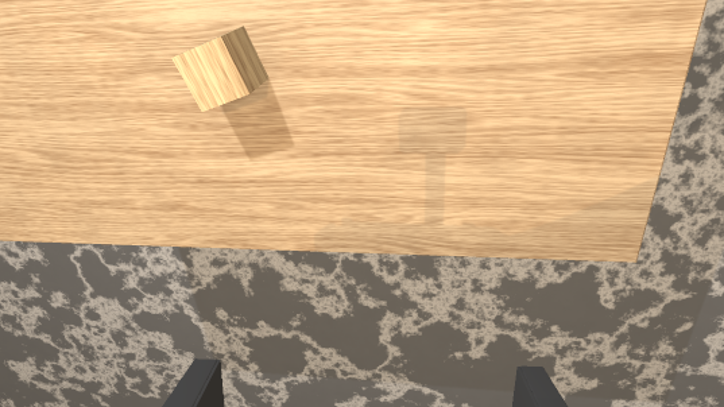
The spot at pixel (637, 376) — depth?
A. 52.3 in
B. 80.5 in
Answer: A
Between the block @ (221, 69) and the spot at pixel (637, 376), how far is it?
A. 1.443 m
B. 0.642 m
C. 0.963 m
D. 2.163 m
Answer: A
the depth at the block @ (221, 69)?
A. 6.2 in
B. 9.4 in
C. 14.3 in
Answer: C
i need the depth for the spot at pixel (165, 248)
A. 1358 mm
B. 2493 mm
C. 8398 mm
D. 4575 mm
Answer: A
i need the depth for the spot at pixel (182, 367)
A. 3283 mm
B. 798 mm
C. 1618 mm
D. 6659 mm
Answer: C
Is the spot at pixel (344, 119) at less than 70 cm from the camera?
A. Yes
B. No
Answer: A
